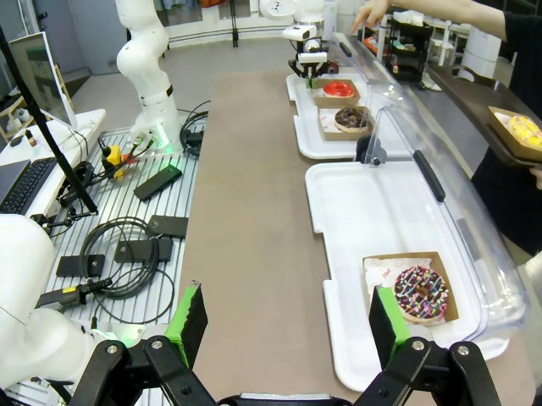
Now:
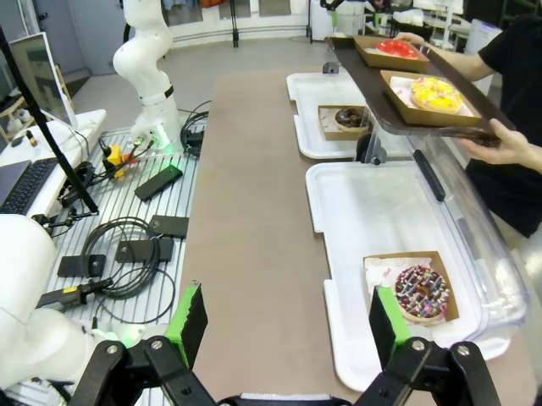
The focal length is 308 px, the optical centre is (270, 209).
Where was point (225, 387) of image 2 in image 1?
[225, 387]
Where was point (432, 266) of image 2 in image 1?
[432, 266]
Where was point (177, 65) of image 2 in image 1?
[176, 65]
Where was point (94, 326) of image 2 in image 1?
[93, 326]
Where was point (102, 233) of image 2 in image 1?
[101, 233]
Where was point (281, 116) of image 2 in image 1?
[281, 116]
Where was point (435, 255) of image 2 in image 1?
[435, 255]
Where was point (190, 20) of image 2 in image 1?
[189, 20]
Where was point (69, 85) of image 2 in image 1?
[68, 84]
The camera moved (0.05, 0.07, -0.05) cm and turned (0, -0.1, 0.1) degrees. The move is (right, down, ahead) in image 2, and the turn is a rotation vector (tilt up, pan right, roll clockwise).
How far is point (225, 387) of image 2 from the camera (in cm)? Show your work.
Match in image 1: (225, 387)
Lens distortion: too large to triangulate
Depth ~ 38.5 cm
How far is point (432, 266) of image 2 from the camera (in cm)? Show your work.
Match in image 1: (432, 266)
Lens distortion: too large to triangulate
Depth ~ 46.6 cm
